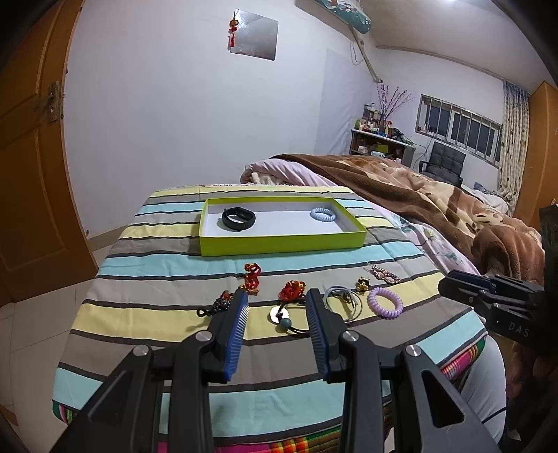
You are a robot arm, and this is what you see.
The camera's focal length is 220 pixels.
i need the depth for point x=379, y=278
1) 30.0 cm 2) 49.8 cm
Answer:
1
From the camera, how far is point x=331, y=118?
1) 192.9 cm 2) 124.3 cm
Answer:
1
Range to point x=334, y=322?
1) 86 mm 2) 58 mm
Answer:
1
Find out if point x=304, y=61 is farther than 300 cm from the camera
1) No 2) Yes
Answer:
1
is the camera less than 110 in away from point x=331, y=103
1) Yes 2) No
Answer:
1
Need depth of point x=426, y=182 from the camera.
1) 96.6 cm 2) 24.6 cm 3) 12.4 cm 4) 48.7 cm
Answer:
1
